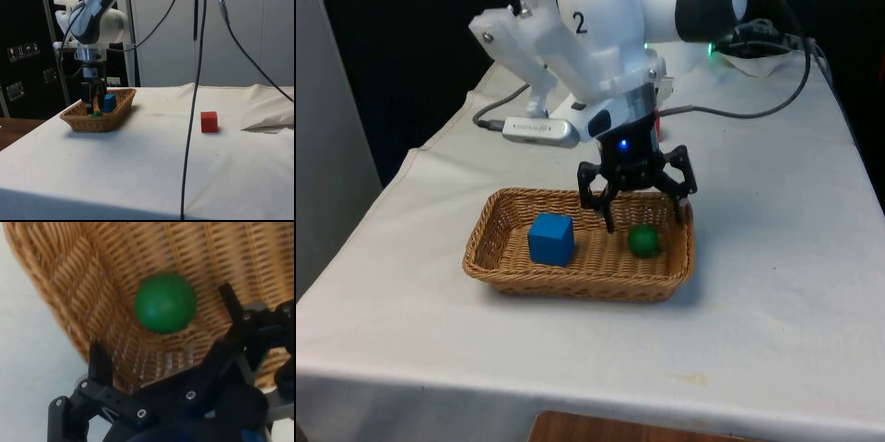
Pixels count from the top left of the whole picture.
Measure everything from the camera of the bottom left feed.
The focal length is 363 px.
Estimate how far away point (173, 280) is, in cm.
25.3
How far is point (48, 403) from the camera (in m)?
0.42
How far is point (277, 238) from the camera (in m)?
0.24
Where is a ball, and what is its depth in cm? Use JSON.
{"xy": [165, 303], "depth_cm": 24.9}
